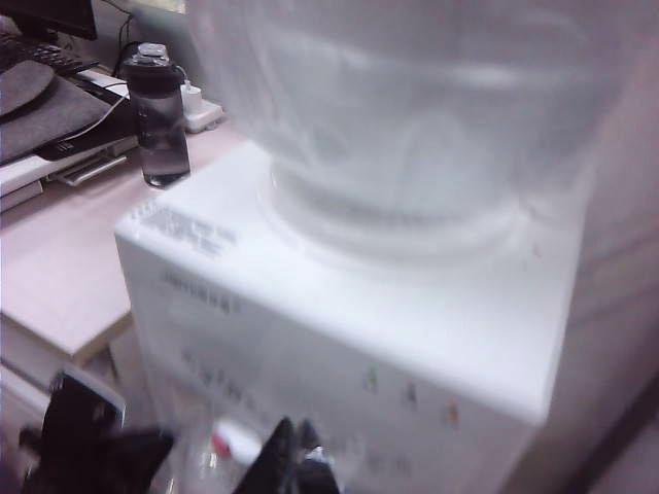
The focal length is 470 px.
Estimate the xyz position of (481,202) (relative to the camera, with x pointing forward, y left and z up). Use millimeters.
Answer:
(277, -86, 26)

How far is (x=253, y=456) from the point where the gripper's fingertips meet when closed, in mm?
304

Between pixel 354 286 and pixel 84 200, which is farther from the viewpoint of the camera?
pixel 84 200

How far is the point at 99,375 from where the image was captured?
1.754 ft

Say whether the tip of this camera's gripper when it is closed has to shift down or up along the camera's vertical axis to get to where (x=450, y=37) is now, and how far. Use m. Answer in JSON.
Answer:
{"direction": "up", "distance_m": 0.122}

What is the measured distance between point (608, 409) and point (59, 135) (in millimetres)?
824

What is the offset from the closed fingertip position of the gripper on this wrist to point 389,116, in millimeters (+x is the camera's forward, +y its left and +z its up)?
(124, -34, 98)

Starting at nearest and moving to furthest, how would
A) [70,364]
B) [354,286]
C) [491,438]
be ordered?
[491,438]
[354,286]
[70,364]

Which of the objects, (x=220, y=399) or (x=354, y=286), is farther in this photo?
(x=220, y=399)

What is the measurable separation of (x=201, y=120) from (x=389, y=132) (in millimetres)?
726

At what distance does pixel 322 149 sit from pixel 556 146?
0.121m

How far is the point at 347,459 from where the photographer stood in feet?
1.077

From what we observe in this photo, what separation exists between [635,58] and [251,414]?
0.326 metres

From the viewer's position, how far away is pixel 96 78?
0.881 m

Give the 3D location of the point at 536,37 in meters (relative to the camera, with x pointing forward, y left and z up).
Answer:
(0.193, -0.083, 0.085)

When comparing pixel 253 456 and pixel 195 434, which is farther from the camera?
pixel 195 434

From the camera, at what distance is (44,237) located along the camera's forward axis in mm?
612

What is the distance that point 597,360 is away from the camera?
55.0cm

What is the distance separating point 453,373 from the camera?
25.3 centimetres

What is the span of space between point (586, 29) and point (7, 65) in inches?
37.42

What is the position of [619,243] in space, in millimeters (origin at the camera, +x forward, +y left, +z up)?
(469, -282, 2)

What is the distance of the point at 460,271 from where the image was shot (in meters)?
0.315

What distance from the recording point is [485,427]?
0.253 meters

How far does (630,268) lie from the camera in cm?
47.6

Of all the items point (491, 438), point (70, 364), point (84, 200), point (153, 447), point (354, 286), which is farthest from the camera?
point (84, 200)

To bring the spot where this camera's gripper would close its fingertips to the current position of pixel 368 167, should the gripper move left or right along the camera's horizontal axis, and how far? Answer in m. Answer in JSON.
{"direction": "right", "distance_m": 0.026}

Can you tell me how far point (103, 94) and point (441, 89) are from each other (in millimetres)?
792
